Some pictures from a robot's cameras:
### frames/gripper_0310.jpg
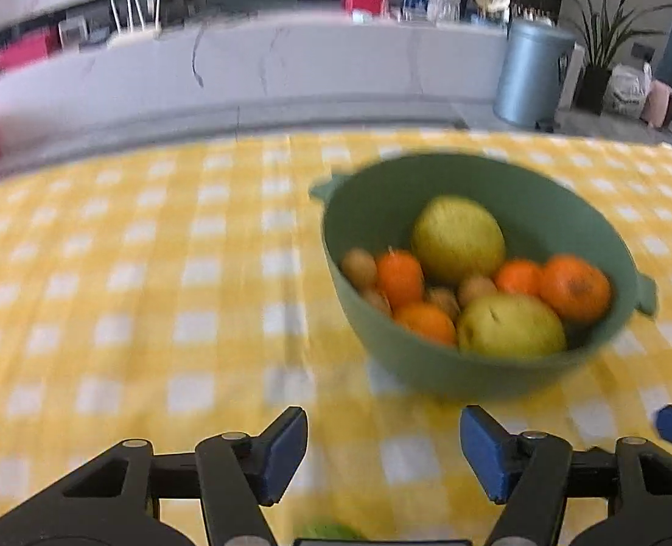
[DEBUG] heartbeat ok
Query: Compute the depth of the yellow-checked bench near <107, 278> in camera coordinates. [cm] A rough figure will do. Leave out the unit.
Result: 34
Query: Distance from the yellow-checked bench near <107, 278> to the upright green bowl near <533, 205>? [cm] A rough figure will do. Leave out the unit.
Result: 34
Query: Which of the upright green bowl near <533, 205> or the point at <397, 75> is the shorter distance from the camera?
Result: upright green bowl near <533, 205>
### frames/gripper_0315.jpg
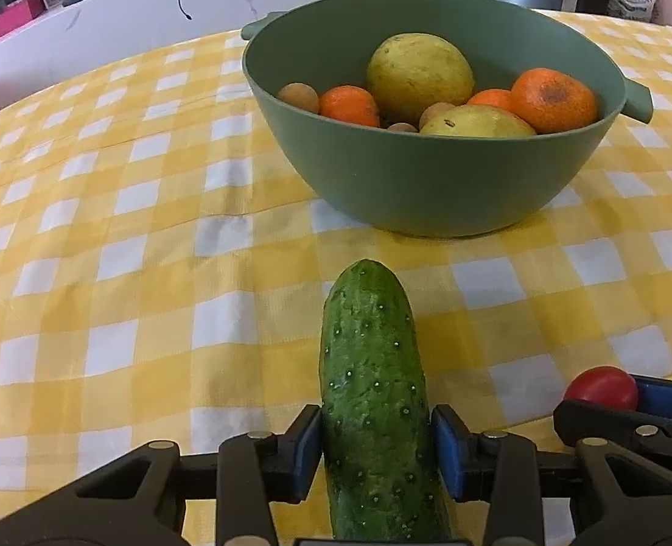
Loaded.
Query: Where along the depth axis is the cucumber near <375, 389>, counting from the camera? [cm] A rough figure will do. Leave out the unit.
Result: 13
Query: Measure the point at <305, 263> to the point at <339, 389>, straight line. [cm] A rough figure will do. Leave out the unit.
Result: 10
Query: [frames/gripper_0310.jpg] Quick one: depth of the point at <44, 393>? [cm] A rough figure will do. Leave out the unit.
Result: 26
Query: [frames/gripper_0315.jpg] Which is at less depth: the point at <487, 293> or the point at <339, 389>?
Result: point at <339, 389>
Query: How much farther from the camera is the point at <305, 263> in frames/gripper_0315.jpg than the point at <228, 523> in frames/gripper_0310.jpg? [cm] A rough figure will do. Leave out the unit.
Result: 16
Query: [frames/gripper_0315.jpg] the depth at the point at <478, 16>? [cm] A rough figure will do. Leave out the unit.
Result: 27
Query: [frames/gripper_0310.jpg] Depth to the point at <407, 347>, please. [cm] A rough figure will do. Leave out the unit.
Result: 21
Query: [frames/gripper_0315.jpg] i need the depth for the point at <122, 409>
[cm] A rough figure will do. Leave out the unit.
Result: 18
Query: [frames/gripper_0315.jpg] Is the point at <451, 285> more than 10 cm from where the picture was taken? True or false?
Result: True
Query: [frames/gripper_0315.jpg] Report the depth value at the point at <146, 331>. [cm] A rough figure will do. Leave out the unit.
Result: 20
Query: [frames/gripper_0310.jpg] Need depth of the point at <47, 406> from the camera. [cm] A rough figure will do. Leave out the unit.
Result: 25
